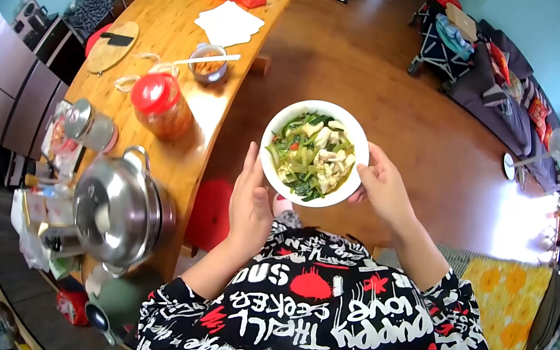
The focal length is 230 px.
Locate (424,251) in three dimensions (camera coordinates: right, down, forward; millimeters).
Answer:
(228, 123, 292)

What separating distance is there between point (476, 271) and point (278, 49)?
2011 mm

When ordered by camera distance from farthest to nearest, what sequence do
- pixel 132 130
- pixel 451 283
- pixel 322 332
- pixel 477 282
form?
pixel 132 130 > pixel 477 282 > pixel 451 283 > pixel 322 332

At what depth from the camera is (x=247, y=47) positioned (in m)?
0.789

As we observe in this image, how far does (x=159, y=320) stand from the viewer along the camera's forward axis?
22.8cm

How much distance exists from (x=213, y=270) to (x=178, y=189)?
1.391 feet

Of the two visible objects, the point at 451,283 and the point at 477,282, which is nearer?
the point at 451,283

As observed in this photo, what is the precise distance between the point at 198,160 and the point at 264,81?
3.693 feet

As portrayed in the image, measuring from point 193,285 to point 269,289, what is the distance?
0.520 ft

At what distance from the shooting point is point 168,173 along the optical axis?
689mm

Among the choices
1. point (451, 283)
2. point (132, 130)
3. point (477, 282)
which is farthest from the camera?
point (132, 130)

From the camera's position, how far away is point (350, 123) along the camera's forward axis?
363 mm

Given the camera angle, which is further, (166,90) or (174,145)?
(174,145)

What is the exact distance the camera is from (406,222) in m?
0.299

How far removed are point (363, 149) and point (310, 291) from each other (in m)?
0.236

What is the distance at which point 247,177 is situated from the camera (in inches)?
13.84

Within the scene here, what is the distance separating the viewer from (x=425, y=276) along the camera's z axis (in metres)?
0.291

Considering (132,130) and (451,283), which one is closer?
(451,283)

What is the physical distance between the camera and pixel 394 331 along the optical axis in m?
0.184

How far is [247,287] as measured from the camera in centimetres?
25.4

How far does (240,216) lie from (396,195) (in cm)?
23.7

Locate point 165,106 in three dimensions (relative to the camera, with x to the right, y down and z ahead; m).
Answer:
(-0.317, -0.185, 0.540)

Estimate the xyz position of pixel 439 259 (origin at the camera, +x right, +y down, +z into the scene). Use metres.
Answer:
(0.264, 0.144, 0.290)
